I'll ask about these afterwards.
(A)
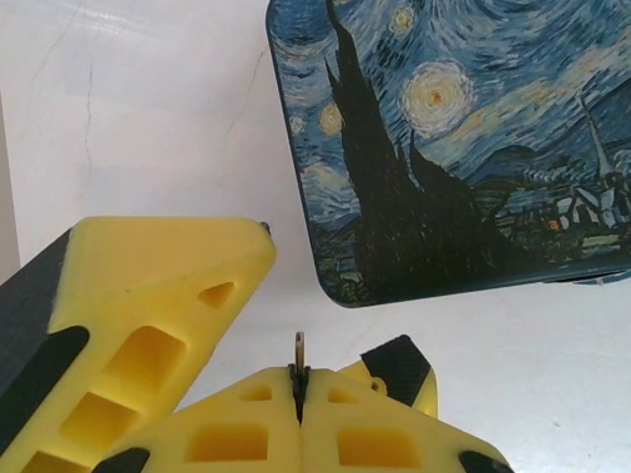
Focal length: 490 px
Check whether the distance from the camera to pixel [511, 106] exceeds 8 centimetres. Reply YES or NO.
YES.
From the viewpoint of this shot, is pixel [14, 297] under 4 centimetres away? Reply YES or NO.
NO.
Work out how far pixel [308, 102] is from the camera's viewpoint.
18.3 centimetres.
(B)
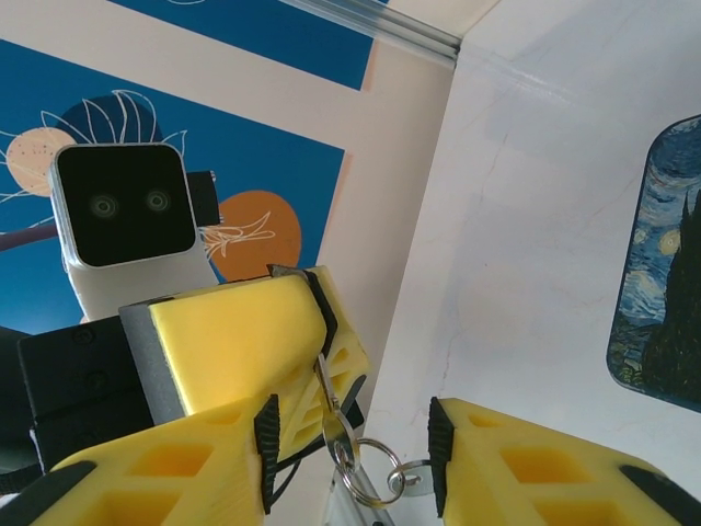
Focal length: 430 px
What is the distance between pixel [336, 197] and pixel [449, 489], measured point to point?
68.2 centimetres.
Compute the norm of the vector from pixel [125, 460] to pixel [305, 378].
3.8 centimetres.
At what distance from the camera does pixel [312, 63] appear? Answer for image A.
18.1 centimetres.
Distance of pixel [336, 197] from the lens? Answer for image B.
74.1 centimetres.
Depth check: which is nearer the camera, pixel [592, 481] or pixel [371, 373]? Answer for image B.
Pixel [592, 481].
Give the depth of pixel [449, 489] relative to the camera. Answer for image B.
7.7 centimetres.
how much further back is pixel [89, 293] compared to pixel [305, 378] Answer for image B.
5.7 centimetres.
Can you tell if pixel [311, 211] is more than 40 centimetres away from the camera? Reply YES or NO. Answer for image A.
NO.
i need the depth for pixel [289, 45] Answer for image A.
18.7 centimetres.
